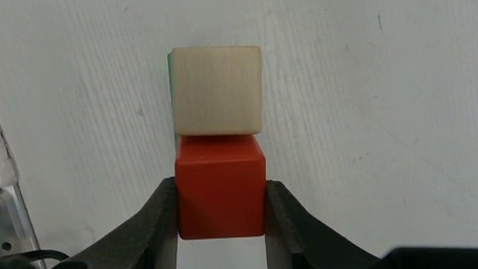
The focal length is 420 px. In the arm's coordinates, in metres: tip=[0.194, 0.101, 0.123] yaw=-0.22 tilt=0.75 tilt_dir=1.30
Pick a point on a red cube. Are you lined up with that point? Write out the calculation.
Red cube: at (220, 186)
Where the gripper would land, going straight down: (226, 179)
Error right in the picture ≈ -0.003 m
Error up in the picture ≈ 0.002 m
Picture right, in the arm's axes = (cos(yaw), sin(yaw)) = (cos(-0.22), sin(-0.22)) = (0.976, -0.218)
Picture up, in the arm's axes = (-sin(yaw), cos(yaw)) = (0.218, 0.976)
Move = error right × picture right + error up × picture up = -0.003 × (0.976, -0.218) + 0.002 × (0.218, 0.976) = (-0.002, 0.003) m
Goal = tip + move = (0.194, 0.101) + (-0.002, 0.003) = (0.192, 0.104) m
Length of the move = √((-0.002)² + 0.003²) = 0.004 m
Lined up (within 0.02 m)? 0.004 < 0.02, so yes
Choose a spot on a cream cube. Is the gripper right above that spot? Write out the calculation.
Cream cube: at (217, 89)
Where the gripper would land, going straight down: (226, 179)
Error right in the picture ≈ -0.003 m
Error up in the picture ≈ 0.032 m
Picture right, in the arm's axes = (cos(yaw), sin(yaw)) = (cos(-0.22), sin(-0.22)) = (0.976, -0.218)
Picture up, in the arm's axes = (-sin(yaw), cos(yaw)) = (0.218, 0.976)
Move = error right × picture right + error up × picture up = -0.003 × (0.976, -0.218) + 0.032 × (0.218, 0.976) = (0.004, 0.032) m
Goal = tip + move = (0.194, 0.101) + (0.004, 0.032) = (0.198, 0.133) m
Length of the move = √(0.004² + 0.032²) = 0.032 m
Lined up (within 0.02 m)? 0.032 ≥ 0.02, so no
